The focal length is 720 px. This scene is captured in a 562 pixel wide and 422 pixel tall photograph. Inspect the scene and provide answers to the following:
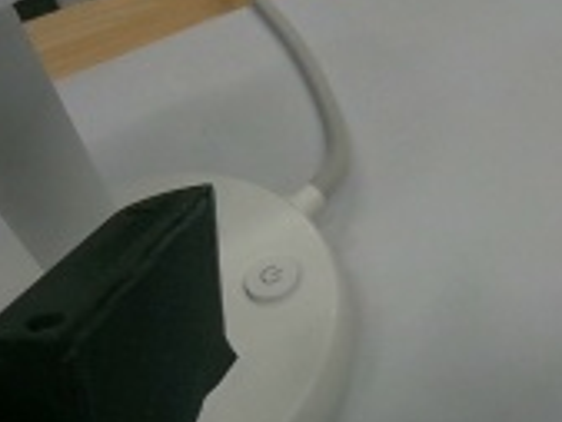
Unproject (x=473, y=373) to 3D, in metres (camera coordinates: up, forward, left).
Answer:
(-0.049, 0.209, -0.057)

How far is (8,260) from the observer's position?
0.771 ft

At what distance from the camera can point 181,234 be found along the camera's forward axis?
91mm

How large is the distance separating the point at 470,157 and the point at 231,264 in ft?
0.345

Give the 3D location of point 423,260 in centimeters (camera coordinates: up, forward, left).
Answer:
(-1.7, 24.0, -4.8)

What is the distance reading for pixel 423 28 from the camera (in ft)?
1.077

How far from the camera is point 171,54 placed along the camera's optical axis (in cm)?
34.7

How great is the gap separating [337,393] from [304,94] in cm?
14.9

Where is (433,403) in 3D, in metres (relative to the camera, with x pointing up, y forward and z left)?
(-0.056, 0.205, -0.044)

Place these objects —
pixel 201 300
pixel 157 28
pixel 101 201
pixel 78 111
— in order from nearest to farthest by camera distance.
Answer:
pixel 201 300
pixel 101 201
pixel 78 111
pixel 157 28

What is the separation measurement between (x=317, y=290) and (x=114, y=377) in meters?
0.132

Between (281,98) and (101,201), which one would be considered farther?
(281,98)

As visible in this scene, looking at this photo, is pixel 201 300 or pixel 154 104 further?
pixel 154 104

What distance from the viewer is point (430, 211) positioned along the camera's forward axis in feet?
0.835

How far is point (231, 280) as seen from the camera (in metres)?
0.214

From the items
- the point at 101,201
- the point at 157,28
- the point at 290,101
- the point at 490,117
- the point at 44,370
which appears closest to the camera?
the point at 44,370

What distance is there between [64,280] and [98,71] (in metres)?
0.283

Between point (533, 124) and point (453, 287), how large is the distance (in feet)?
0.279

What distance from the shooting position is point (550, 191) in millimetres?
248

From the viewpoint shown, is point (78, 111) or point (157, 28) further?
point (157, 28)

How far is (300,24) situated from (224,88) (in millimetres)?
54

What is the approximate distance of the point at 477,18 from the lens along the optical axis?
0.326 m

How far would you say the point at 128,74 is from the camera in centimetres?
34.4
